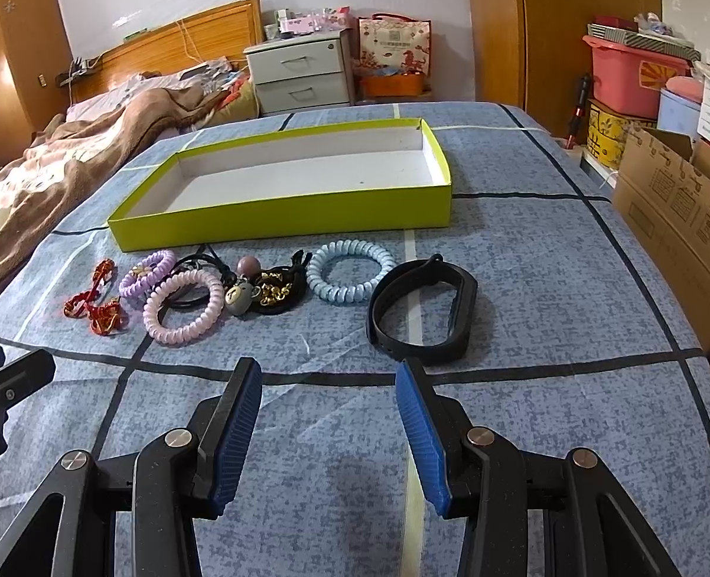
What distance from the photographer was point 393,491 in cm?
12.4

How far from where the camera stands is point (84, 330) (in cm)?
20.6

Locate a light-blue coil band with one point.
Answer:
[349, 270]

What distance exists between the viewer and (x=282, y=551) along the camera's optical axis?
4.22 inches

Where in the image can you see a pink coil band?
(184, 306)

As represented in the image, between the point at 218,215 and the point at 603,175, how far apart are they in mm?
1056

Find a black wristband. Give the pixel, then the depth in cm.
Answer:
[420,309], 19.5 cm

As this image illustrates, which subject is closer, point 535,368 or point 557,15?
point 535,368

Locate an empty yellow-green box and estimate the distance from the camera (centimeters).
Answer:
(282,220), 24.5 centimeters

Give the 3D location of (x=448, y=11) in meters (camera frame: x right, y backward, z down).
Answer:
(0.493, -1.360, -1.343)

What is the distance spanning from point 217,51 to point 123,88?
58.0 cm

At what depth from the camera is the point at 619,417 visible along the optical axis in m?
0.13

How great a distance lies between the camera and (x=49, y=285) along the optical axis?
249 mm

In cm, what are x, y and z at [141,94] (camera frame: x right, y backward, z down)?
(-73.4, -97.7, -68.1)

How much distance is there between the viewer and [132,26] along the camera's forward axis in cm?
144.2

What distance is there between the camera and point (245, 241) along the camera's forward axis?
0.26 metres

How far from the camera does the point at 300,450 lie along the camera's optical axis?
140mm

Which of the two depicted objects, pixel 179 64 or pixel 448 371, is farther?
pixel 179 64

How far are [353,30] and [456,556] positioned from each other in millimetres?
1836

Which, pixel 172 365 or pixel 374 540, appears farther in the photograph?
pixel 172 365

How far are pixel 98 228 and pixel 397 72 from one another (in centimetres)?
157.3
